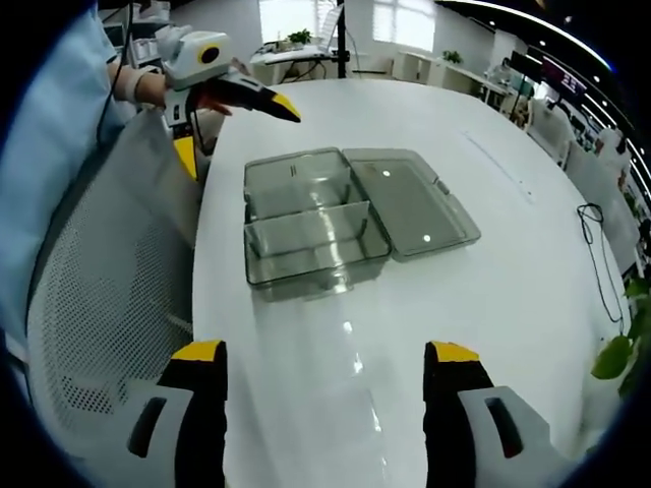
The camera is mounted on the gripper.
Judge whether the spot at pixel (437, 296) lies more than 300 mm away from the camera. no
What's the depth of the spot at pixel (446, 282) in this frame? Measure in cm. 19.6 cm
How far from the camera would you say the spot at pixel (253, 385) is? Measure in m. 0.147 m
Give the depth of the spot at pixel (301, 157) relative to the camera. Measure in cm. 24.0 cm
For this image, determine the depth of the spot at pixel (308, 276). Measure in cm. 15.7 cm
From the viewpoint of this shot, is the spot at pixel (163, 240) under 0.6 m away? yes
